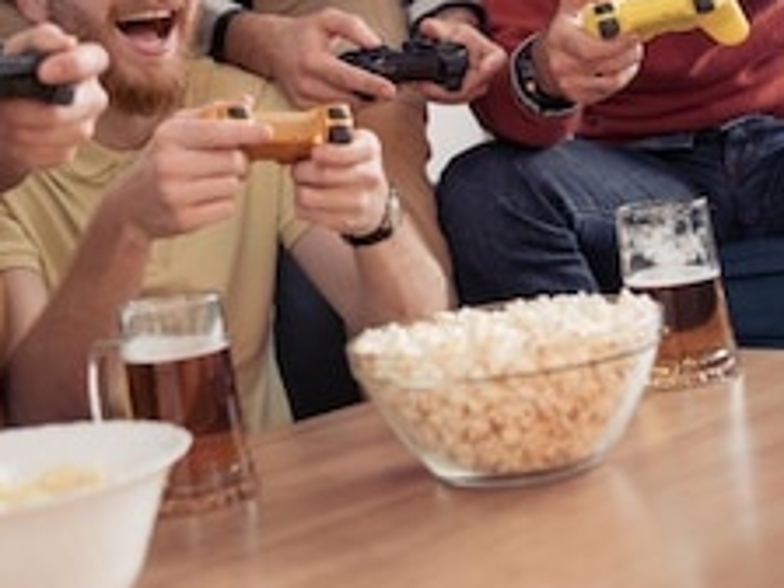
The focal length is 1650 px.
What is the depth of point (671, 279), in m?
1.281
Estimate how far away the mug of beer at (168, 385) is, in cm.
111.0
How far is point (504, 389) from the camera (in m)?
1.019
